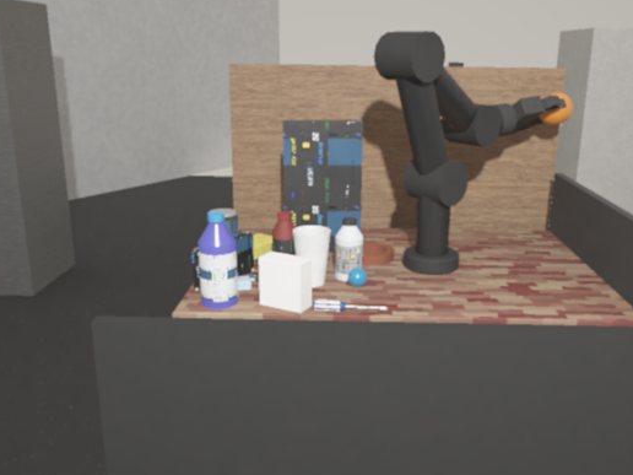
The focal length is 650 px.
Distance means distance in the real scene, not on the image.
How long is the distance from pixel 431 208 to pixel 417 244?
0.313 ft

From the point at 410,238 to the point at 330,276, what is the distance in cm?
37.0

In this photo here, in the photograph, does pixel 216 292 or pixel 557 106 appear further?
pixel 557 106

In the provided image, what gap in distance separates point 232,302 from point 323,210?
1.322 ft

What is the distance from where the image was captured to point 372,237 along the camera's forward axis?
170.9cm

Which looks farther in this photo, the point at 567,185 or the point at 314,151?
the point at 567,185

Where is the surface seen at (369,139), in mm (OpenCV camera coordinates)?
(149, -273, 1811)

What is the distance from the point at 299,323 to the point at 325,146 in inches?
28.79

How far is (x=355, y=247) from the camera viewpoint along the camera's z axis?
1.363 metres

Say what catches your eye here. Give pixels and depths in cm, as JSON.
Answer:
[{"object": "box", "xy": [323, 172], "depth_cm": 152.8}, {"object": "bottle", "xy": [347, 248], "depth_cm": 136.2}, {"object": "cup", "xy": [313, 249], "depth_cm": 131.6}]

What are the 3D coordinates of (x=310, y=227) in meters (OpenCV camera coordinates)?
(-0.012, -0.021, 1.377)

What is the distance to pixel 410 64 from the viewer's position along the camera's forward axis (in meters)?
1.235

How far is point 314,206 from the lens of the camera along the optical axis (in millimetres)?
1549

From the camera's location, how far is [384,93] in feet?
5.825

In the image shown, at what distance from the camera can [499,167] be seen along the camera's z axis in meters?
1.812

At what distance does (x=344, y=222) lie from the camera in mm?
1368

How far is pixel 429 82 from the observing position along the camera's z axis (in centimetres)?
129.4

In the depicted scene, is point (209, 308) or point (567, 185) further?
point (567, 185)
